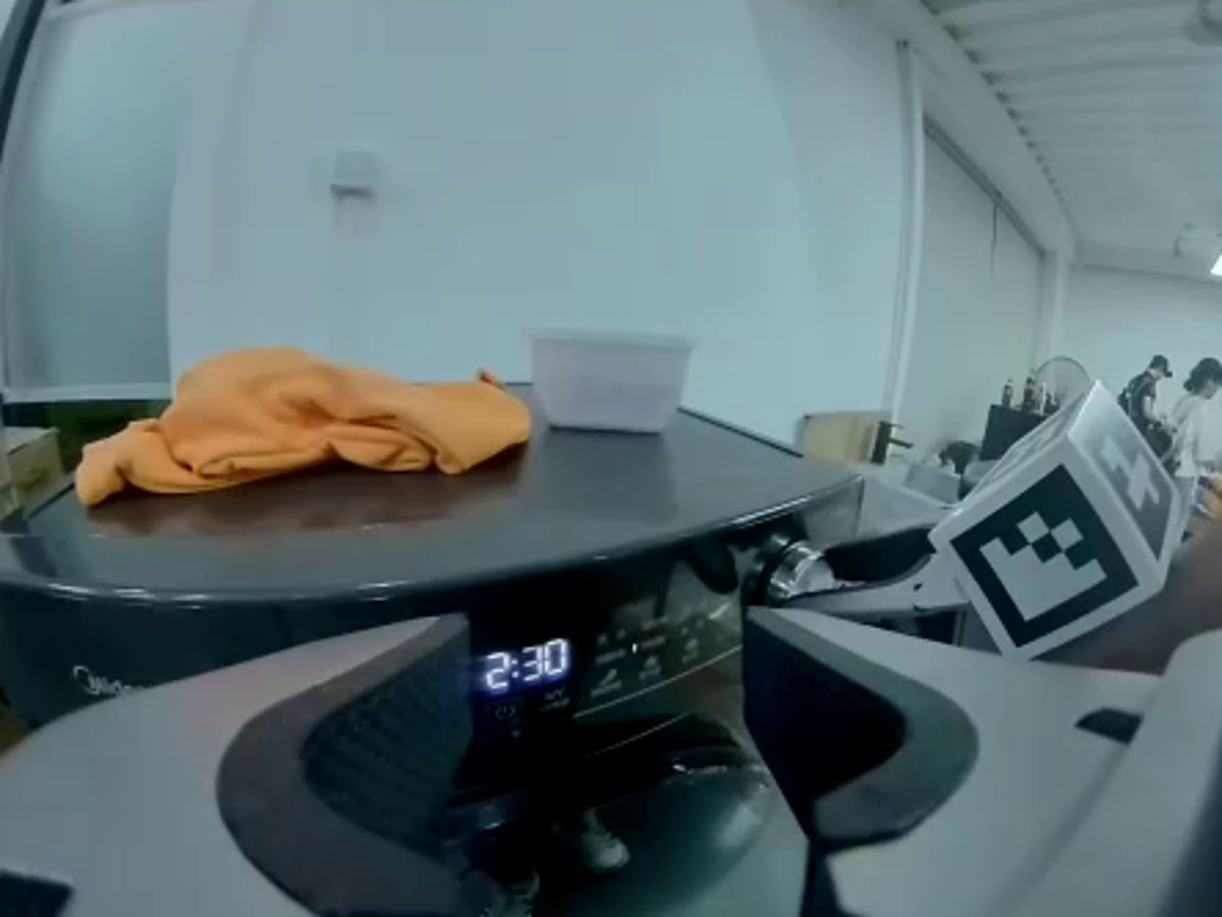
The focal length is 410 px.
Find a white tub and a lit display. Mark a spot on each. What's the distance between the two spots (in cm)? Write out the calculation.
White tub: at (609, 378), depth ≈ 38.1 cm
Lit display: at (527, 667), depth ≈ 17.2 cm
Offset across the image ≈ 15.1 cm
Depth offset = 38.1 − 17.2 = 20.9 cm
Total distance = √(offset across the image² + depth offset²) = √(15.1² + 20.9²) = 25.8 cm
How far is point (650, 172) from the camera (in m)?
0.955
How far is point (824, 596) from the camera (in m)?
0.199
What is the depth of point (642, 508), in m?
0.237
